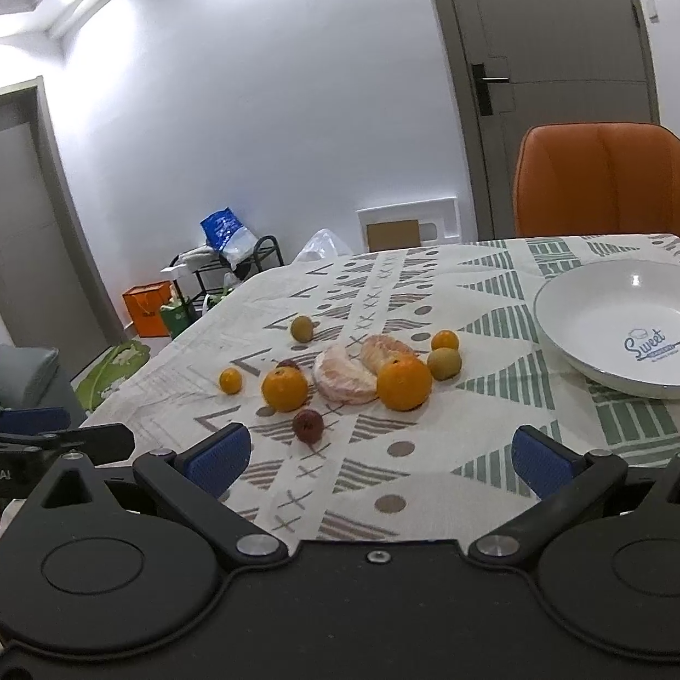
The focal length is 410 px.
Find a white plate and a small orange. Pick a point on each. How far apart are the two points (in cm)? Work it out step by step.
White plate: pixel (651, 330), depth ≈ 30.8 cm
Small orange: pixel (405, 382), depth ≈ 29.5 cm
Offset across the image ≈ 22.8 cm
Depth offset = 30.8 − 29.5 = 1.3 cm
Distance = √(offset across the image² + depth offset²) = √(22.8² + 1.3²) = 22.8 cm
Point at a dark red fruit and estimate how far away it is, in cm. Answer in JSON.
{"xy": [307, 423], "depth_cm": 28.9}
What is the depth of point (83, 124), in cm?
192.2
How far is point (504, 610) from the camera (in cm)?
4.3
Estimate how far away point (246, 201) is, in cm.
196.6
